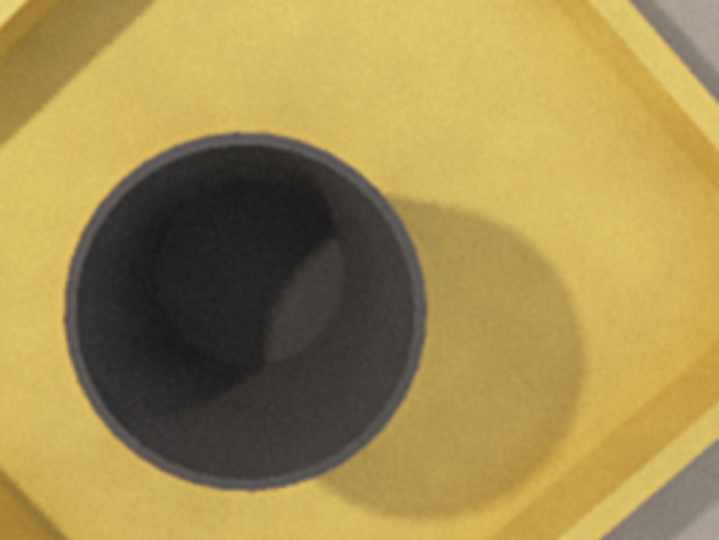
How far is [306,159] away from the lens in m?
0.326

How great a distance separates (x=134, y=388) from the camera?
1.140 ft

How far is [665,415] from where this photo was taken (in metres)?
0.399

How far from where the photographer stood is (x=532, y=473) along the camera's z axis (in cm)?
41.8

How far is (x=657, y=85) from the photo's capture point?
374 millimetres

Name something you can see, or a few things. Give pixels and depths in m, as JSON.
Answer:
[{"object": "cup", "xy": [246, 312], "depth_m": 0.402}, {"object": "tray", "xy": [385, 55], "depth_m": 0.400}]

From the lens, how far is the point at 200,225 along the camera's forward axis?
0.398 m

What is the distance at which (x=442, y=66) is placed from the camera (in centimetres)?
40.1

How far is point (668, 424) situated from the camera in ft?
1.291
